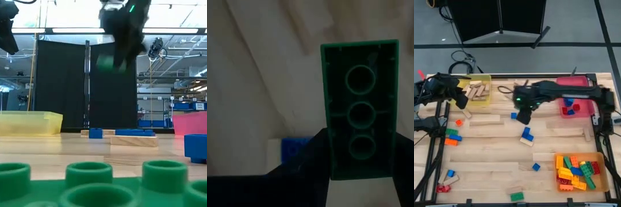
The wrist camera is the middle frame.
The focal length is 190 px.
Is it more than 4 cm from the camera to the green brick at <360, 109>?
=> yes
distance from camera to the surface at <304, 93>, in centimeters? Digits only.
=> 28.6
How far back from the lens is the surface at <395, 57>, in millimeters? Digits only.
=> 73
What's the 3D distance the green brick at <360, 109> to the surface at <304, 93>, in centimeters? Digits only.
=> 20.3
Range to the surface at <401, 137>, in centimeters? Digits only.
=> 8.7
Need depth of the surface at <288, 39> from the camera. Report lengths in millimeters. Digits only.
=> 291
